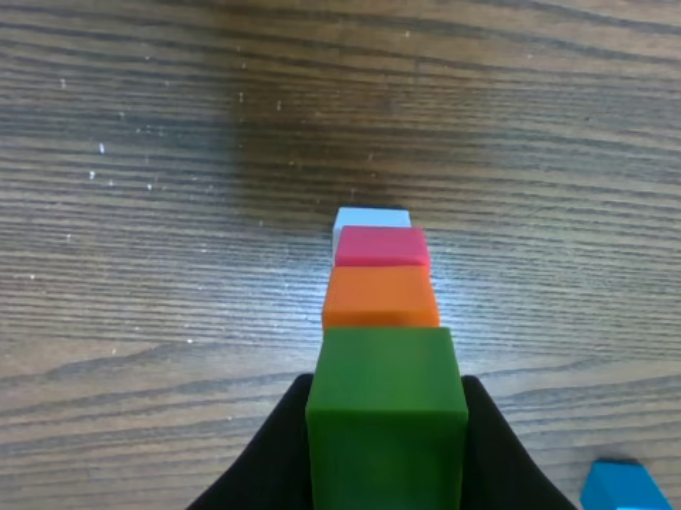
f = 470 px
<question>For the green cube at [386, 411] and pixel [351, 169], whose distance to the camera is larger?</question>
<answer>pixel [351, 169]</answer>
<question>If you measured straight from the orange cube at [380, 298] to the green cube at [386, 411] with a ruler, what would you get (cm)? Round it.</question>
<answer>4 cm</answer>
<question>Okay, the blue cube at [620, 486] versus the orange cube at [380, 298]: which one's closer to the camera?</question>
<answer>the orange cube</answer>
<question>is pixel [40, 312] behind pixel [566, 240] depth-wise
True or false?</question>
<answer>true</answer>
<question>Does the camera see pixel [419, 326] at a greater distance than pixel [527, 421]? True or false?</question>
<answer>false</answer>
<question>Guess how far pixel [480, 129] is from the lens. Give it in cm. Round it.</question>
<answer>16 cm</answer>
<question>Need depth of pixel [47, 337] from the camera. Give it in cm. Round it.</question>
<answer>20 cm</answer>
